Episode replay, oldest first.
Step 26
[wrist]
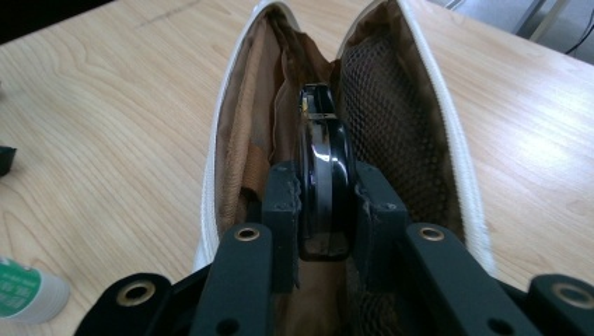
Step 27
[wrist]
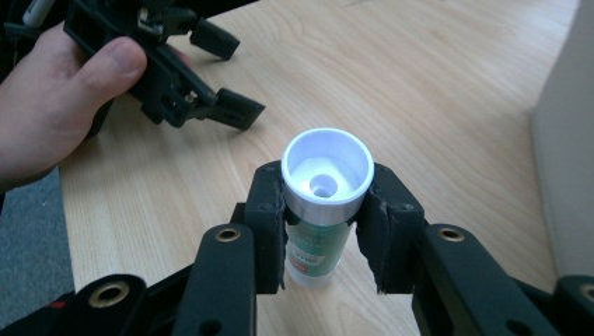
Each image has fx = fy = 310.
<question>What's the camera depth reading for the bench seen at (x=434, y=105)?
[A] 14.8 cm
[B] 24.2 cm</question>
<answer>B</answer>
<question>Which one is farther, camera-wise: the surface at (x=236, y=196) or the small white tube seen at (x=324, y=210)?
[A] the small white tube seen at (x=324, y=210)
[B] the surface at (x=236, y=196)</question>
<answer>B</answer>
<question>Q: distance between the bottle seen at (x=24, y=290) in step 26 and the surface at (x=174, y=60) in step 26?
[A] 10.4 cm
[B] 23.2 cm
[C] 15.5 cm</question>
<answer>B</answer>
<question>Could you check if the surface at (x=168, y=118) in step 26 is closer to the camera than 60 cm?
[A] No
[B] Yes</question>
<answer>B</answer>
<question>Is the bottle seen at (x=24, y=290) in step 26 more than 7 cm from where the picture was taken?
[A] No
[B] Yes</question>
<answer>B</answer>
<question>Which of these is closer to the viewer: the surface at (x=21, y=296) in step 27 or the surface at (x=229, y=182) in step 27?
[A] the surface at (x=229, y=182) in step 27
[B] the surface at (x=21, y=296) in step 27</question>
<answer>A</answer>
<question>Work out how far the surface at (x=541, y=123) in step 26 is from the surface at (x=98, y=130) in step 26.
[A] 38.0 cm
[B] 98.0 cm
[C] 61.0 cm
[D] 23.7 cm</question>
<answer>A</answer>
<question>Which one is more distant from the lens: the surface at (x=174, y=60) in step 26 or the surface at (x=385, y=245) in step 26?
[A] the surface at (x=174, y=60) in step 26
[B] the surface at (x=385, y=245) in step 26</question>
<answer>A</answer>
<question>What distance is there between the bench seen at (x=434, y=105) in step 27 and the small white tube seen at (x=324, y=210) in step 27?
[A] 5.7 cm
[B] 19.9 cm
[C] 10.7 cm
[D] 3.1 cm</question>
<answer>B</answer>
